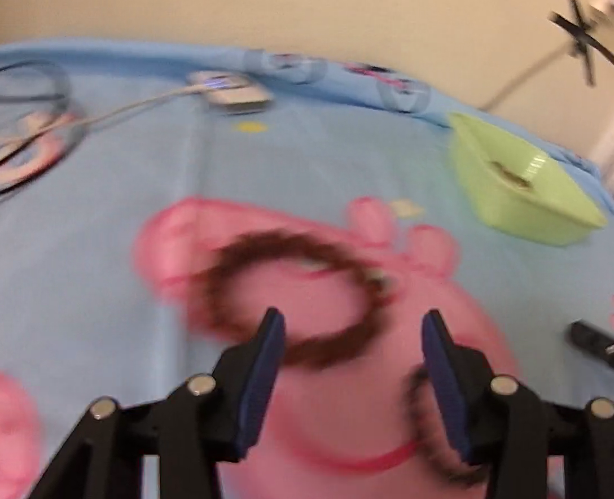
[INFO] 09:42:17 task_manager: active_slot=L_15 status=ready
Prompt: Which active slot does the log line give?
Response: L_15

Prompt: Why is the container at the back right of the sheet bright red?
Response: It isn't red; the container at the back right is light green.

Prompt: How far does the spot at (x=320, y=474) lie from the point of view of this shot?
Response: 127 mm

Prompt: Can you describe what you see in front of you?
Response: I see a blue sheet with a large pink cartoon character printed on it, and my two dark gripper fingers are in the foreground. Dark brown loops lie on the sheet, with a green container towards the back right and a small pale device with a cable towards the back left. The picture is rather blurry, and there is a plain, pale wall behind.

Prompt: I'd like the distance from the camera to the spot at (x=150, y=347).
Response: 147 mm

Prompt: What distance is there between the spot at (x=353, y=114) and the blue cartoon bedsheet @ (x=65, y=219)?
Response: 320 mm

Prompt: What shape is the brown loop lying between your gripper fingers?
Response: A rounded ring

